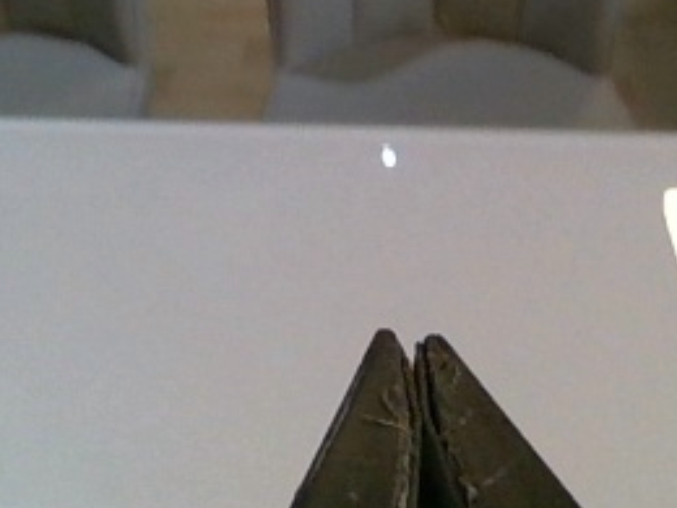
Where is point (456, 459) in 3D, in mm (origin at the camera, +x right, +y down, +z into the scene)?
(9, 16, 84)

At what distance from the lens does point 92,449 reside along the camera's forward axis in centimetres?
54.5

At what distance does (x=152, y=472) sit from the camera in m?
0.53

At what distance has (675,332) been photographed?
24.10 inches

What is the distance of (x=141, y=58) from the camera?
1.40m

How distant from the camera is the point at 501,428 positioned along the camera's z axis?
88 mm

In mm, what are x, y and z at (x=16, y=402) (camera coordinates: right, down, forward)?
(-175, 80, 572)

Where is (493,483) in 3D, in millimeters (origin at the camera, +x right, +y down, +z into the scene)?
(12, 17, 81)

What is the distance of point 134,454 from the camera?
1.784 feet

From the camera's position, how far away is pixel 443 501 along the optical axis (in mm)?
84

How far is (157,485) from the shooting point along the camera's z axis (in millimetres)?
527

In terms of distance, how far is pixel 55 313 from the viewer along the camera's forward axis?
62.8 centimetres
